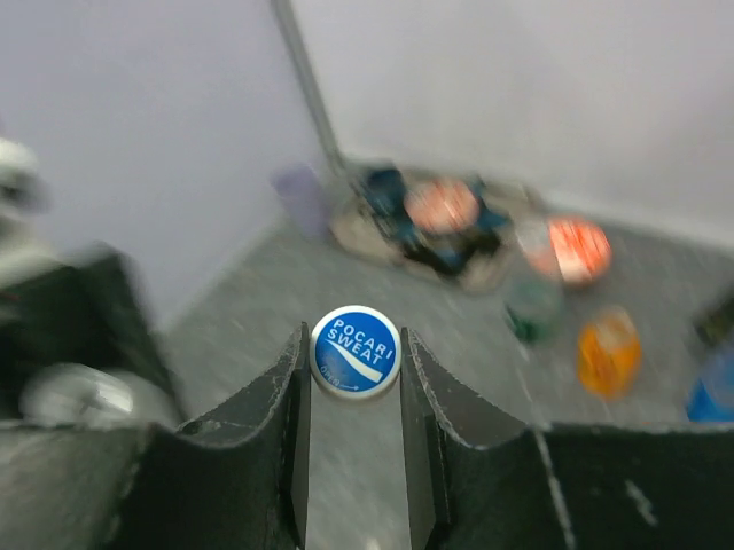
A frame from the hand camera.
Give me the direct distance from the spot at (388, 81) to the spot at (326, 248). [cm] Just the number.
34.5
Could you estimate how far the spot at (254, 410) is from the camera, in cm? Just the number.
8.3
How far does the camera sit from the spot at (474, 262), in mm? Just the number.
743
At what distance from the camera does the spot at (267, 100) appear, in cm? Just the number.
92.6
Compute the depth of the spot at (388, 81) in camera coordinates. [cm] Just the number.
86.8
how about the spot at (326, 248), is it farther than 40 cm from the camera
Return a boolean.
true
